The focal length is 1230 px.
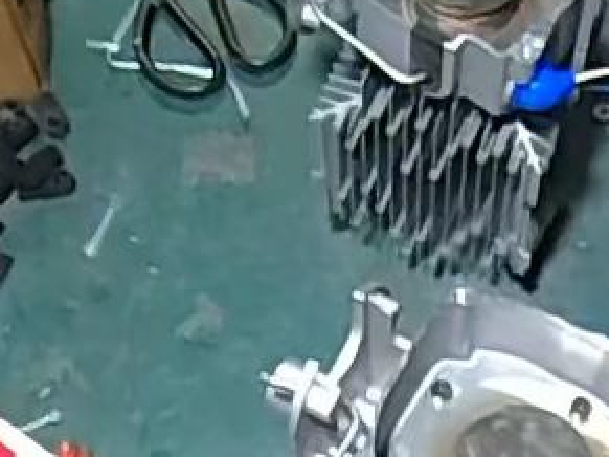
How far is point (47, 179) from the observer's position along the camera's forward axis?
0.748 meters

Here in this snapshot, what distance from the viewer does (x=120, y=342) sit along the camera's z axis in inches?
27.26

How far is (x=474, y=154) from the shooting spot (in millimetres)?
581

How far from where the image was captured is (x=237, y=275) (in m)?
0.713

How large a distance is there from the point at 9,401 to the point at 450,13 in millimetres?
321

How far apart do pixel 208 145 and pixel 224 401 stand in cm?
17.5

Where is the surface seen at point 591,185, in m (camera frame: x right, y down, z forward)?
(0.170, -0.025, 0.727)

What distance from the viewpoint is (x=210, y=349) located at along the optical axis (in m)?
0.686

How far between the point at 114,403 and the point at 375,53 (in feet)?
0.825

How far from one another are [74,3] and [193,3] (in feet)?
0.260

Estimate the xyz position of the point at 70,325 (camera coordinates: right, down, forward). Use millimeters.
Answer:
(-134, 56, 704)

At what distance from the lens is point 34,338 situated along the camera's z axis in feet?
2.300

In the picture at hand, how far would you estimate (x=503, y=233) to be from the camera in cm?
63.2

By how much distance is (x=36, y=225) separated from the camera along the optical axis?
73.7cm

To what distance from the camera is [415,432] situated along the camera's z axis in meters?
0.468

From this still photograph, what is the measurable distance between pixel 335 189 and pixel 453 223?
6.6 centimetres

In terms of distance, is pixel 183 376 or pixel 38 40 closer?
pixel 183 376

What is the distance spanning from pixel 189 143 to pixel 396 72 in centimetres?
24.6

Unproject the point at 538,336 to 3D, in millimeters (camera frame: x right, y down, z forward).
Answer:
(89, 41, 464)
